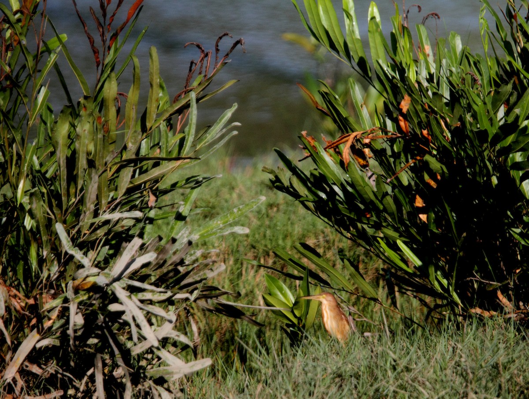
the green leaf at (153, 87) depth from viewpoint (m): 2.85
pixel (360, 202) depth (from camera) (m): 3.30
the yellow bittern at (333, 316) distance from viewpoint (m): 3.24
